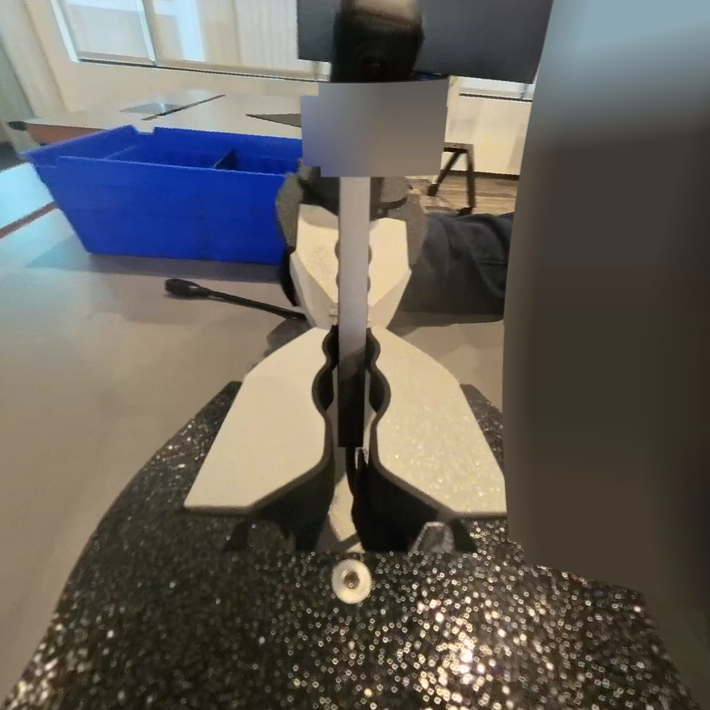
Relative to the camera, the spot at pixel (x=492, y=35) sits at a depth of 2174 mm.
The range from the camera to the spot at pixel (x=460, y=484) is 69 mm.
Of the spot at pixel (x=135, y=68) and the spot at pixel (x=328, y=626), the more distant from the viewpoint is the spot at pixel (x=135, y=68).
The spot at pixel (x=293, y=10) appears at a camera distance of 2989 mm.
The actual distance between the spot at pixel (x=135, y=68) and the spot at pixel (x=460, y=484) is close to 4569 mm.
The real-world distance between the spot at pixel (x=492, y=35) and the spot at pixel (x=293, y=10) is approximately 1987 mm.
